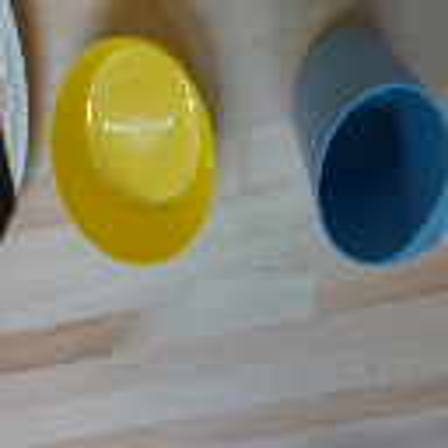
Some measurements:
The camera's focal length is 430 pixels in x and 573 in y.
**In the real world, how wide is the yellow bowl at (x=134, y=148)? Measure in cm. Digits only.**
11.9

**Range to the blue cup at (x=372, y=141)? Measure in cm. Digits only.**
34.8

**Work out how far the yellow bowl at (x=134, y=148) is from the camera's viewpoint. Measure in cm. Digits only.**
35.3

